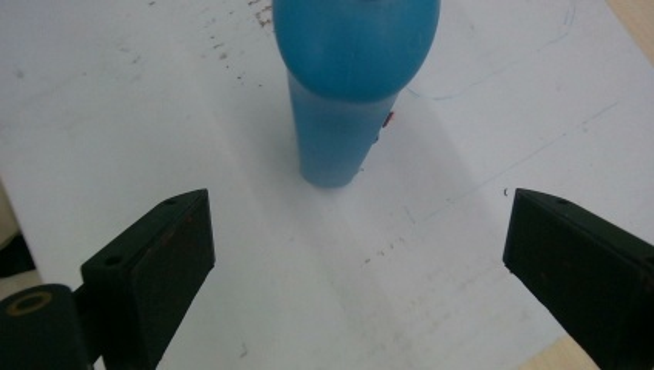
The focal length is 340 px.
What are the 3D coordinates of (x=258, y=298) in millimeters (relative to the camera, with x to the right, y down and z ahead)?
(-49, 81, 240)

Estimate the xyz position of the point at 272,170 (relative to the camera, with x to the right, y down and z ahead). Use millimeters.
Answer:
(-41, -11, 255)

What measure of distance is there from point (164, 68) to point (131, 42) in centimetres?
3.6

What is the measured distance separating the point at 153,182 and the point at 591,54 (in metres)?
0.379

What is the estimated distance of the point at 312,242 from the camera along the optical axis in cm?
24.8

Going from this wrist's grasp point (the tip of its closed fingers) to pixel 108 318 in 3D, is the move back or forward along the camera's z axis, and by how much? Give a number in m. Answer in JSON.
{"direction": "back", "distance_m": 0.049}

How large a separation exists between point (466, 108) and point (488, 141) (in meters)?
0.031

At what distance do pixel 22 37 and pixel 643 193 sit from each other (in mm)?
514

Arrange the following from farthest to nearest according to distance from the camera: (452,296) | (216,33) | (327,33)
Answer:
(216,33) > (452,296) > (327,33)

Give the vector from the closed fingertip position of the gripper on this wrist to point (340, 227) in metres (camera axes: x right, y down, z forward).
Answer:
(0.001, 0.025, 0.139)

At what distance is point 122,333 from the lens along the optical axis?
0.210 ft

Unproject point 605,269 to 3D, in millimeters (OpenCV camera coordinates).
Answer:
(55, 17, 66)

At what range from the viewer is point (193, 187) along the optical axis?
25.0 cm

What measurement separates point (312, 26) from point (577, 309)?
0.097m

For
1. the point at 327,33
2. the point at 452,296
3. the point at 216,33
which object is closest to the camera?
the point at 327,33

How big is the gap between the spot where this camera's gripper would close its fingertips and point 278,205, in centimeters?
14.6

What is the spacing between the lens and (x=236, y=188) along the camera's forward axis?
252mm

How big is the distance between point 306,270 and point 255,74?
0.517 feet

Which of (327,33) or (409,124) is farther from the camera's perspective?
(409,124)

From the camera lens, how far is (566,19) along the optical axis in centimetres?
29.4

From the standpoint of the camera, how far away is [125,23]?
0.270 metres

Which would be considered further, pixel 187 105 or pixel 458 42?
pixel 458 42

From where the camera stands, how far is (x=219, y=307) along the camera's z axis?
0.237m

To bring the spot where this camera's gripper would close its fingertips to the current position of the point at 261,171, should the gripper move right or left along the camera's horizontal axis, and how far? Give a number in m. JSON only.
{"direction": "left", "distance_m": 0.058}

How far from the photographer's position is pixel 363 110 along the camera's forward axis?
0.374 feet

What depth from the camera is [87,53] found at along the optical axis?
0.867 feet
